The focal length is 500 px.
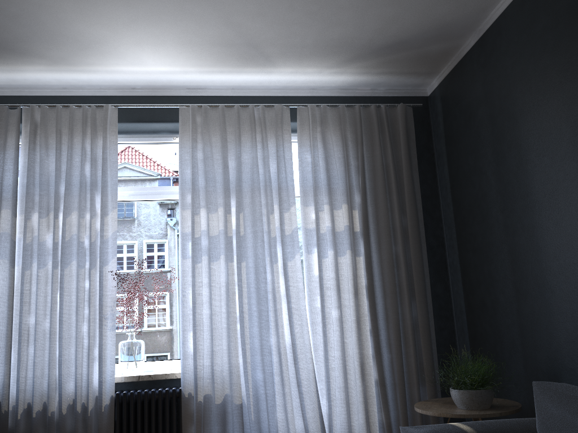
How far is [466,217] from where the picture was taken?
3633mm

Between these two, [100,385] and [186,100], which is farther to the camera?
[186,100]

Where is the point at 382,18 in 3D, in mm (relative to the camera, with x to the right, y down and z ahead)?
(598, -1309, 3184)

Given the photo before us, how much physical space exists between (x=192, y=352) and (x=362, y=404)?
1239mm

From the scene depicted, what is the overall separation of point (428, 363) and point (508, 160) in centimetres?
151

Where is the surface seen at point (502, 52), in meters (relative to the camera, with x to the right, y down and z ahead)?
(1.32, -1.07, 3.11)

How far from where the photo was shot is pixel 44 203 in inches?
136

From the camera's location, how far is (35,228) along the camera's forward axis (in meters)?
3.46

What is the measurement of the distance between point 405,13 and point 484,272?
1777 millimetres

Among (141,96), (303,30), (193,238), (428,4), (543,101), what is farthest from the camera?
(141,96)

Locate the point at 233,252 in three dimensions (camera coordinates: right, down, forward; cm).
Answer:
(-39, 20, 355)

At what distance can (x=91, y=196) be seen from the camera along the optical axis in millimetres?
3497

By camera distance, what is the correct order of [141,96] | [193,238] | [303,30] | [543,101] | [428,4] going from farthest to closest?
[141,96]
[193,238]
[303,30]
[428,4]
[543,101]

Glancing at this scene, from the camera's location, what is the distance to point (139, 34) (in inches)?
126

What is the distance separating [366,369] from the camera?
350 centimetres

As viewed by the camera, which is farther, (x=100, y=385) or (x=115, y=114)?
(x=115, y=114)

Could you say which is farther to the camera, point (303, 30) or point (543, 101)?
point (303, 30)

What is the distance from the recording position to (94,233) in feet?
11.3

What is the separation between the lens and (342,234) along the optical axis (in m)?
3.68

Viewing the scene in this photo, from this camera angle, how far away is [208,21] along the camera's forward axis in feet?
10.2

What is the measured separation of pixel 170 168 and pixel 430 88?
2251 millimetres

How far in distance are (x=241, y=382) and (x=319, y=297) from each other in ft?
2.61

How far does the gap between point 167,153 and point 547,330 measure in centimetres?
298
